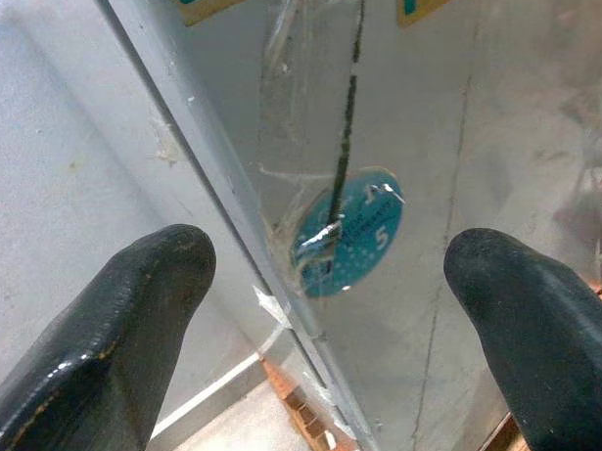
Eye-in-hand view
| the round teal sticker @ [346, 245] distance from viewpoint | 20 centimeters. |
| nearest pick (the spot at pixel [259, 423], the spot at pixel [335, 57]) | The spot at pixel [335, 57]. |
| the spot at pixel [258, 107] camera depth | 14 centimeters. |
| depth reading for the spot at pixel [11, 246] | 54 centimeters. |
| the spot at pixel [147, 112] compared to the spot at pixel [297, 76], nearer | The spot at pixel [297, 76]. |
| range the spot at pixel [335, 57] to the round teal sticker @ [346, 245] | 9 centimeters. |
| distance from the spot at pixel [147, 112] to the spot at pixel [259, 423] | 86 centimeters. |
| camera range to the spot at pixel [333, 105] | 16 centimeters. |
